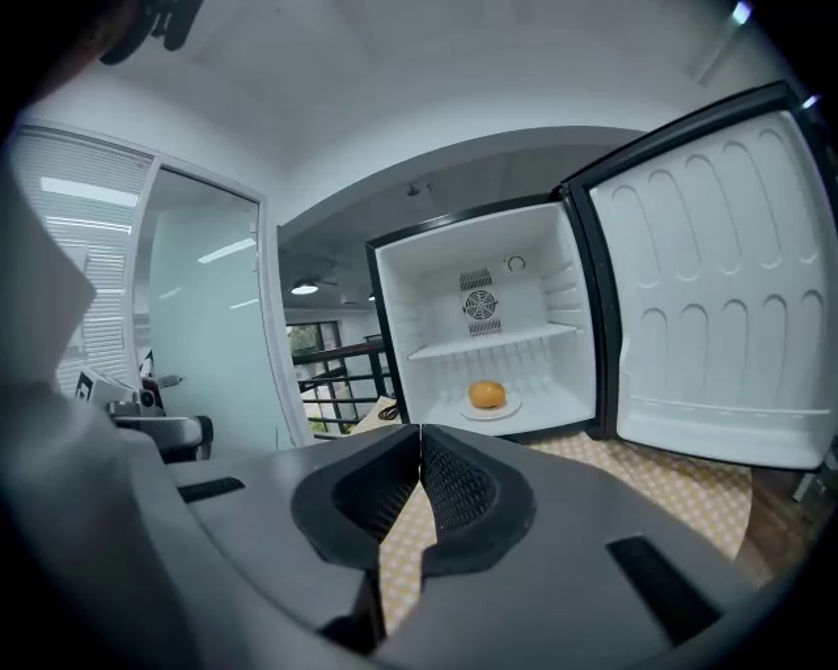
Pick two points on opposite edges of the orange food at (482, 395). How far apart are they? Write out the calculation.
Real size ≈ 8.1 cm
Endpoints: (469, 395), (504, 395)
Size in pixels = 504 - 469 = 35 px
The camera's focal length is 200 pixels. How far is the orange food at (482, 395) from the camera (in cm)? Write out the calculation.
Distance = focal length · real size / size in pixels = 200 · 8.1 / 35 = 46.3 cm
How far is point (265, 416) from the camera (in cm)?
121.1
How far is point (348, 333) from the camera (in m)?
3.98
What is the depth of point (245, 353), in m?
1.15
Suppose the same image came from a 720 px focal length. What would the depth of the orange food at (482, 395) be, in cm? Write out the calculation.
Distance = focal length · real size / size in pixels = 720 · 8.1 / 35 = 166.6 cm
